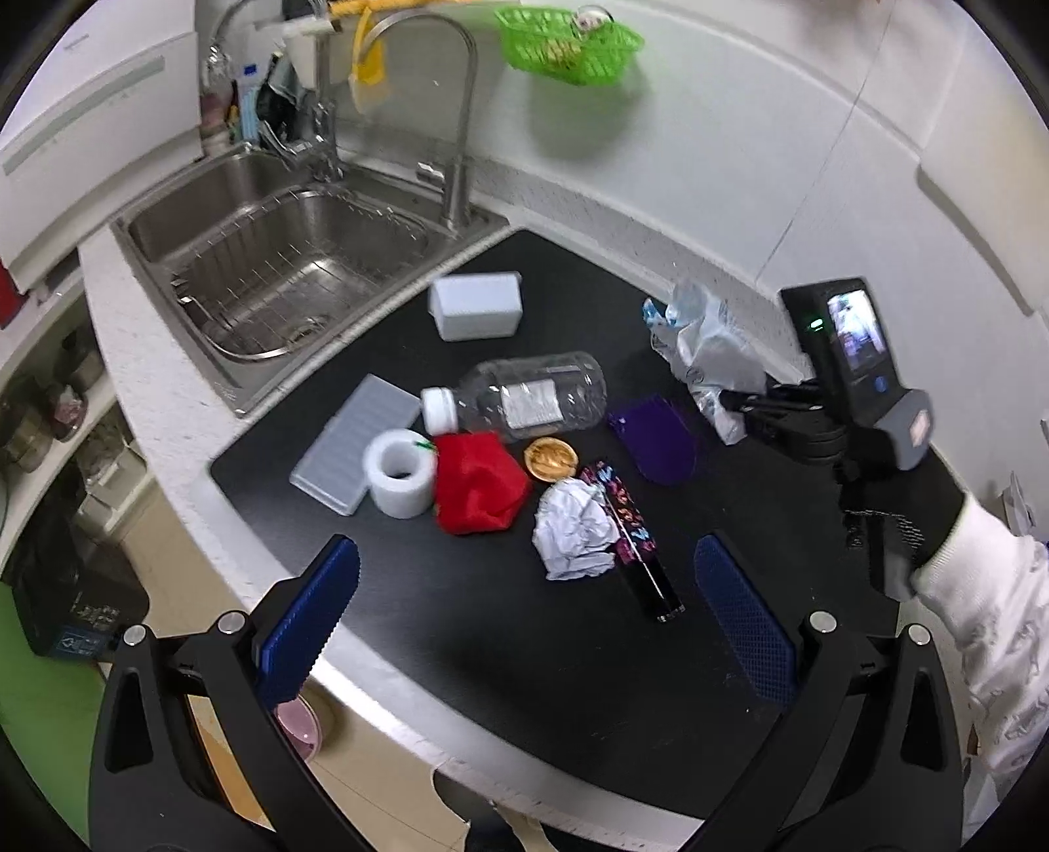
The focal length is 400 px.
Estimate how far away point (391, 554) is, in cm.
24.3
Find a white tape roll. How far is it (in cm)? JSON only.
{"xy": [400, 476], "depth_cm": 24.5}
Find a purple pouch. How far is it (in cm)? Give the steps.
Position in the image: (655, 434)
Edges: (632, 400), (685, 481)
Apparent size = √((685 - 632)² + (481 - 400)²) = 97 px
True size ≈ 8.1 cm
Depth = focal length × true size / apparent size = 400 × 8.1 / 97 = 33.4 cm
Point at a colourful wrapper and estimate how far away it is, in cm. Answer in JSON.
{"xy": [634, 541], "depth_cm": 25.5}
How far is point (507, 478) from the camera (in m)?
0.240
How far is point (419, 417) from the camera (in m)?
0.301
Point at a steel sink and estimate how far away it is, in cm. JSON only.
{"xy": [277, 255], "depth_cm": 51.4}
